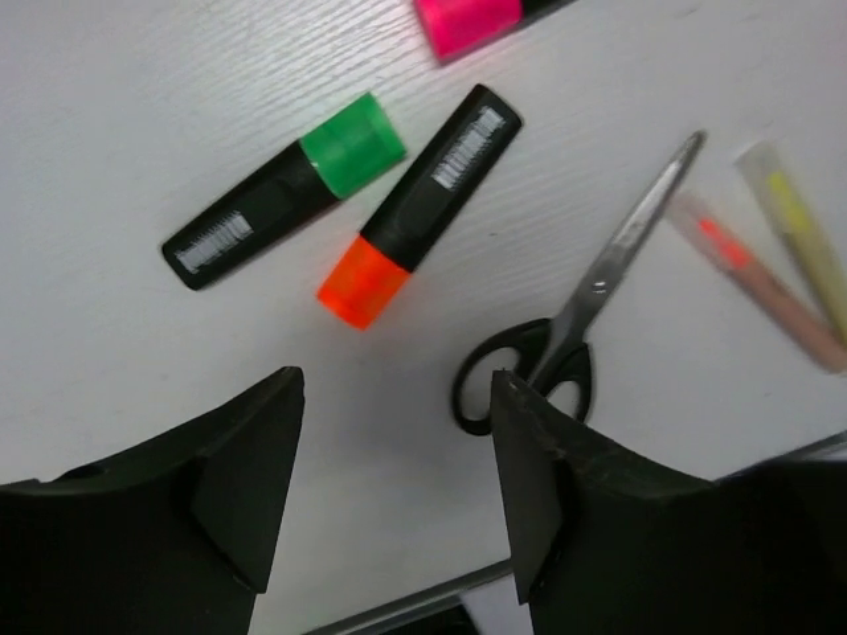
Distance the end effector must still advance to draw level with the orange marker seen at column 690, row 214? Around 9.0 cm
Would you say the orange marker seen at column 690, row 214 is left or right of the gripper? Right
